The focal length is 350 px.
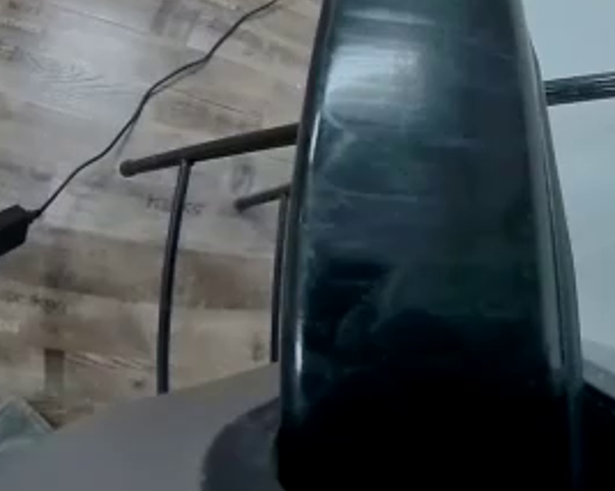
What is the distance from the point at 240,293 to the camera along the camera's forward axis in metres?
0.704

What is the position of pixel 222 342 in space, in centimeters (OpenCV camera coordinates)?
(-16.0, 17.6, 69.1)

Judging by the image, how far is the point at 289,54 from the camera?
2.477ft

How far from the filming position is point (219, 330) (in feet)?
2.262

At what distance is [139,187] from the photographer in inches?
25.79

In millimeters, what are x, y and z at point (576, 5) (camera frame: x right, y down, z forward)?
(371, -357, 325)

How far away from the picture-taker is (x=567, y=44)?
0.348 m

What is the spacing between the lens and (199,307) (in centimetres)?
68.0

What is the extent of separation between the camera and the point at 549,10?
0.375m

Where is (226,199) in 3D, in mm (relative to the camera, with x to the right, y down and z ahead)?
(-155, -84, 704)

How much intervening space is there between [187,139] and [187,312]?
0.311 meters

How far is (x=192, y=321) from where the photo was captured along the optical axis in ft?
2.216

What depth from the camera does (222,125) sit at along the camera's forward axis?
70.7 centimetres
